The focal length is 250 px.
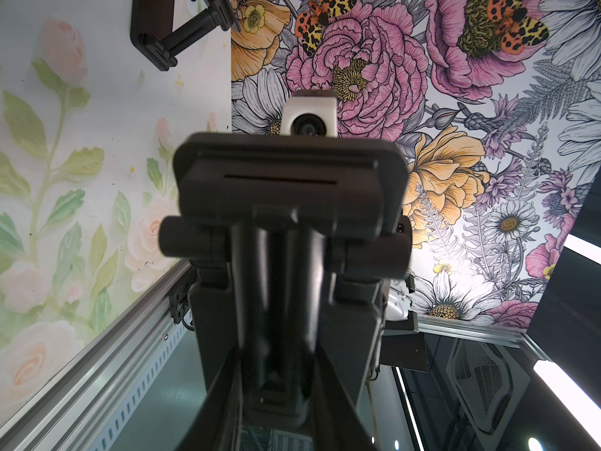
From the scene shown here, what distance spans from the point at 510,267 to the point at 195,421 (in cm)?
96.9

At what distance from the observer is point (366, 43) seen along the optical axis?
2.099ft

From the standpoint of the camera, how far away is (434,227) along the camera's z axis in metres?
0.78

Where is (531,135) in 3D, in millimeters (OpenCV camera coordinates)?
(576, -212, 683)

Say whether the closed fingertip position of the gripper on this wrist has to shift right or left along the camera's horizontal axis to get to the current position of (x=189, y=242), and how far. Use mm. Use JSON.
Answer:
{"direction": "left", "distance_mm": 26}

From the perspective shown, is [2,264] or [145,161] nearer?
[2,264]

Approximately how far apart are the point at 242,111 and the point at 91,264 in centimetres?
56.9

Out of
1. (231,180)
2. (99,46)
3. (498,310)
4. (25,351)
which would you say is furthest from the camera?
(498,310)

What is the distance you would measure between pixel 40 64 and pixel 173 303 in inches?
13.92

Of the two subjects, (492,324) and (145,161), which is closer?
(145,161)

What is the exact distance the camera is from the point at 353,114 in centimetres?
69.5

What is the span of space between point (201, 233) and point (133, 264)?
1.065 ft

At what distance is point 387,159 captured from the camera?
7.5 centimetres

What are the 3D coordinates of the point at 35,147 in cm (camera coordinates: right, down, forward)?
(-22.4, -6.1, 19.2)

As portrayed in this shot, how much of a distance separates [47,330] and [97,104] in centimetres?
21.5

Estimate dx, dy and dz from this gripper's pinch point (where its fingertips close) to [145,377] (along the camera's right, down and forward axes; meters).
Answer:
(-0.236, 0.176, 0.288)

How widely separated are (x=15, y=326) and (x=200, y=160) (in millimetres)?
257

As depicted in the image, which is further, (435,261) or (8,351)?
(435,261)

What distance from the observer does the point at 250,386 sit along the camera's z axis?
9.0 centimetres

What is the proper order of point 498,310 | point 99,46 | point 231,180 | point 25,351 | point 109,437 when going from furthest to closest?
point 498,310 → point 109,437 → point 99,46 → point 25,351 → point 231,180

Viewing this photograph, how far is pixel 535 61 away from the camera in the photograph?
0.63 meters

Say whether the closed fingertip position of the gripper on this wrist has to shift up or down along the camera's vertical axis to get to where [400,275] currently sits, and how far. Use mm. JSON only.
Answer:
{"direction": "up", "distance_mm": 34}

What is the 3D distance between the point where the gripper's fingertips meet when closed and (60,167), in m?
0.27

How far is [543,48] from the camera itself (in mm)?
624

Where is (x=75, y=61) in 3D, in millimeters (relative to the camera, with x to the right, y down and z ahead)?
(-214, -146, 218)

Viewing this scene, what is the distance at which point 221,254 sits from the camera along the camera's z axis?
0.250 feet

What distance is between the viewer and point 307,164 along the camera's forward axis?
0.07 m
